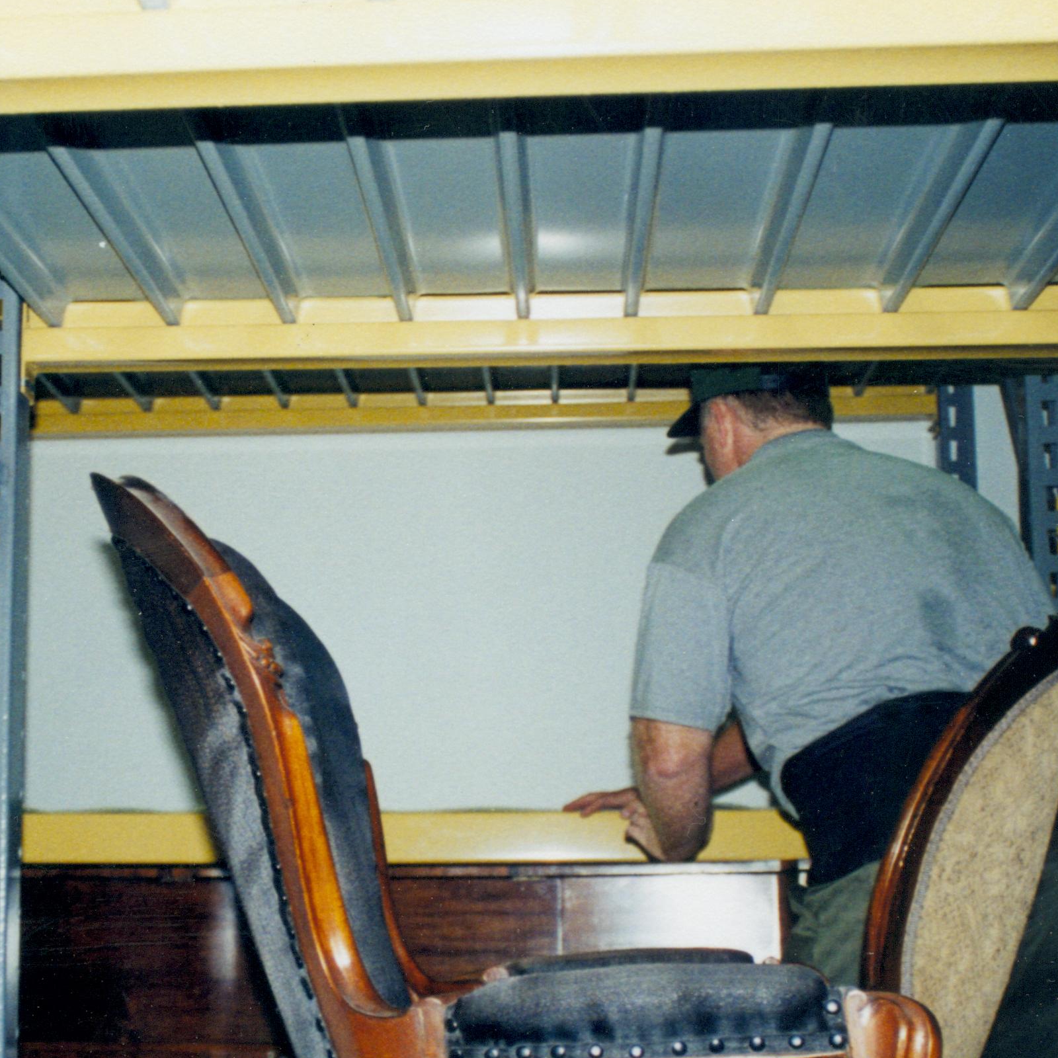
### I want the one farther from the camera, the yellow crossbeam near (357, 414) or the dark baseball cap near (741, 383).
yellow crossbeam

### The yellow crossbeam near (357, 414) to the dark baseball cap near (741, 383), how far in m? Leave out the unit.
1.00

